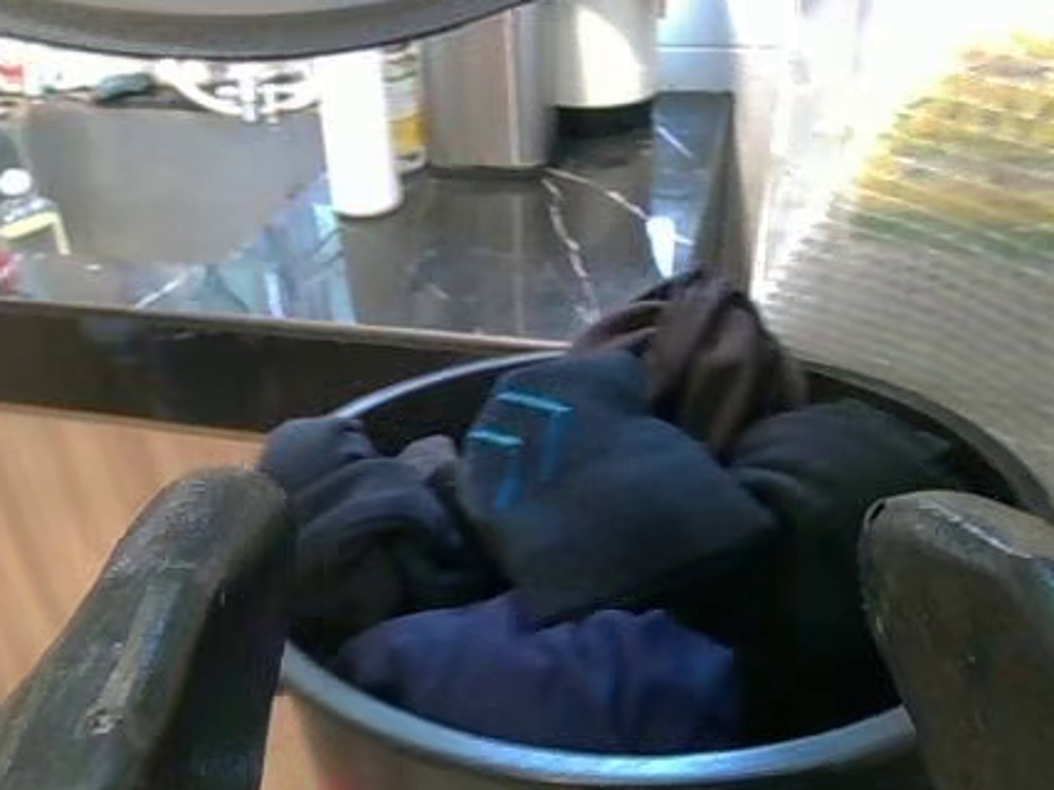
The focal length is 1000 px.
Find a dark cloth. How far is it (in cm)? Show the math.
Position in the image: (605, 680)
Endpoints: (343, 650), (740, 696)
Apparent size = √((740 - 343)² + (696 - 650)²) = 400 px
True size ≈ 10.6 cm
Depth = focal length × true size / apparent size = 1000 × 10.6 / 400 = 26.5 cm
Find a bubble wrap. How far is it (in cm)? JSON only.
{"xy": [1037, 253], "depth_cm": 33.2}
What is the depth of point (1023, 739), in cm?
7.5
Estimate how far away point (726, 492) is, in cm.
28.6
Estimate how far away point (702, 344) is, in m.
0.36
